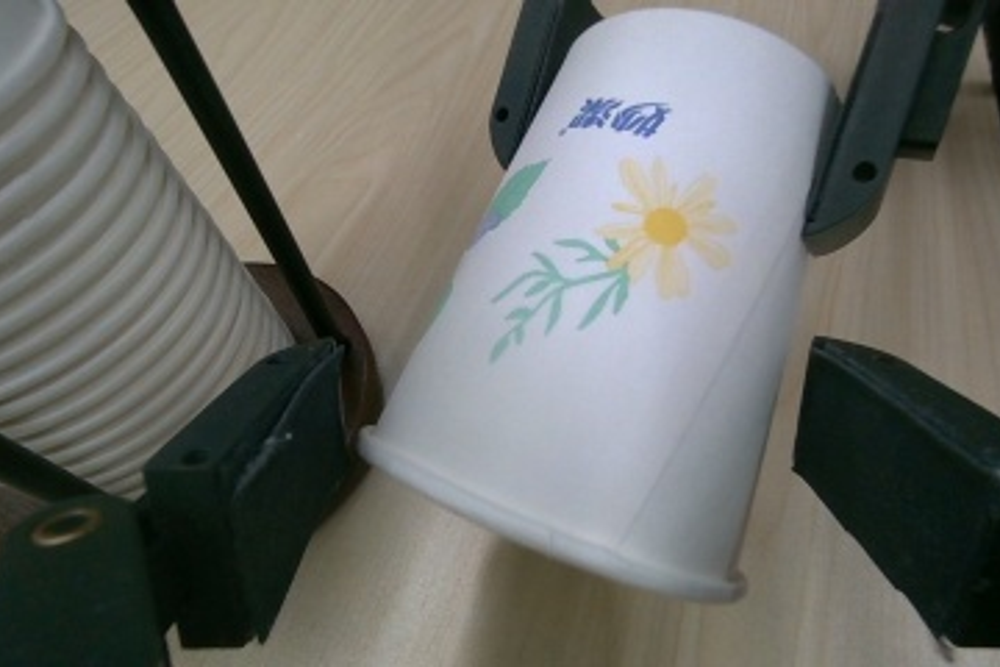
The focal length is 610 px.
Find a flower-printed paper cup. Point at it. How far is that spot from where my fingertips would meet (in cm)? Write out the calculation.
Where the fingertips would meet: at (563, 374), depth ≈ 11.4 cm
Flower-printed paper cup: at (573, 423), depth ≈ 7.2 cm
Ahead = object depth - fingertip depth = 7.2 - 11.4 = -4.2 cm
Right of the fingertips ≈ -0.2 cm
Down from the fingertips ≈ 0.3 cm
Straight-line distance = √(ahead² + right² + down²) = √((-4.2)² + (-0.2)² + 0.3²) = 4.2 cm
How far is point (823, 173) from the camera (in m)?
0.09
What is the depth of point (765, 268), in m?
0.08
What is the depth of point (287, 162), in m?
0.25
